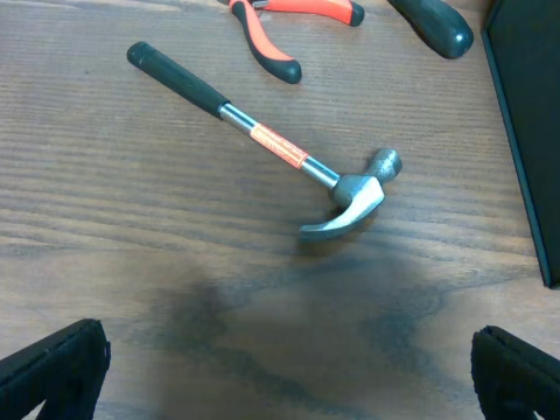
the handle near (147, 58) offset from fingertips along pointing direction (mm): 180
claw tip to the hammer distance (mm): 102
the handle near (147, 58) alignment move from the gripper's centerline (mm; count right and up as positive): -89, +54
